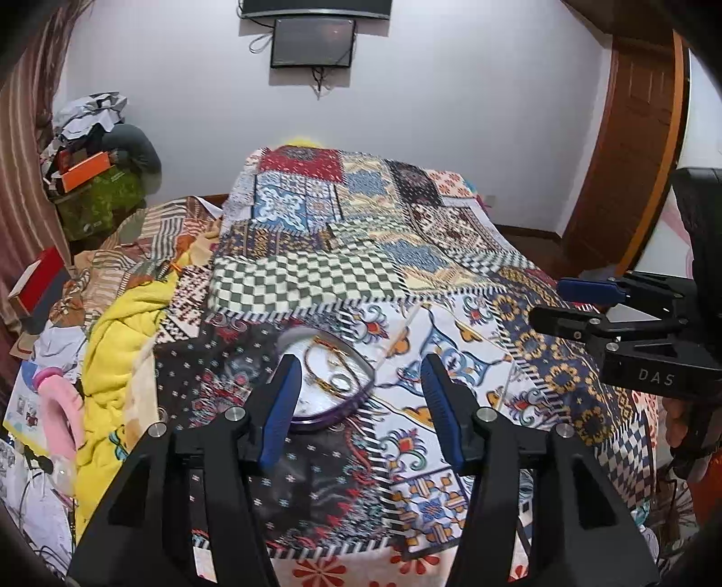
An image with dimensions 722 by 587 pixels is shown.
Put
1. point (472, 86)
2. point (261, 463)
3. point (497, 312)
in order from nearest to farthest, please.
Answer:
point (261, 463) < point (497, 312) < point (472, 86)

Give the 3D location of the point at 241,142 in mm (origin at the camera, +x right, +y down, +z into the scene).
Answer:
(-661, -817, 1260)

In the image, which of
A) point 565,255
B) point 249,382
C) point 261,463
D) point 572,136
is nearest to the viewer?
point 261,463

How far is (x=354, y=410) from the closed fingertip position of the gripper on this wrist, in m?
0.134

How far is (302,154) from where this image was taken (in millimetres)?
734

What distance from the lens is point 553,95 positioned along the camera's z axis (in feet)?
3.915

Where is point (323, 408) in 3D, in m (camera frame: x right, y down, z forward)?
(-0.033, 0.099, 0.219)

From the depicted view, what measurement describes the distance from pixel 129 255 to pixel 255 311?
27.88 inches

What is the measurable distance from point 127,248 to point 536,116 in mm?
2309

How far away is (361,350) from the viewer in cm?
30.3

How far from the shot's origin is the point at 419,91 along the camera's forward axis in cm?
120.8

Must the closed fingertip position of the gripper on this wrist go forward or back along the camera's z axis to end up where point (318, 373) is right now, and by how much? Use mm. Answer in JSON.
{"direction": "forward", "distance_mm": 119}

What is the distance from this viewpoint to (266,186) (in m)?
0.597

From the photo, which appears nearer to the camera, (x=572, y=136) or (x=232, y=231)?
(x=232, y=231)

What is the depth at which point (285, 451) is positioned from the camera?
19.9 cm

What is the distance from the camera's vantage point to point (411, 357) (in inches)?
11.76

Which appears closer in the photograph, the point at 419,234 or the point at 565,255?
the point at 419,234

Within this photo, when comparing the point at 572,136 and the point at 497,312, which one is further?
the point at 572,136

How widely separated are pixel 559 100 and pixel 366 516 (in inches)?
90.51

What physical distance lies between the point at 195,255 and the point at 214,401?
15.87 inches

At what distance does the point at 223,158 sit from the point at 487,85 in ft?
5.251

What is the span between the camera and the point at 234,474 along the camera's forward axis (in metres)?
0.052

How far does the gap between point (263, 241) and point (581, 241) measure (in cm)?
220.7

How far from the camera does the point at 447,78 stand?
1.159 meters

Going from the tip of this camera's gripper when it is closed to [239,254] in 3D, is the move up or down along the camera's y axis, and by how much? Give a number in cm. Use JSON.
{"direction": "up", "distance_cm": 10.1}

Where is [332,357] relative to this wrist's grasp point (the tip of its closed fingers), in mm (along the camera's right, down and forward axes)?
(-29, 30, 134)

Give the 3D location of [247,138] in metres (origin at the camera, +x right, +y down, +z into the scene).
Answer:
(-0.626, -0.832, 1.256)
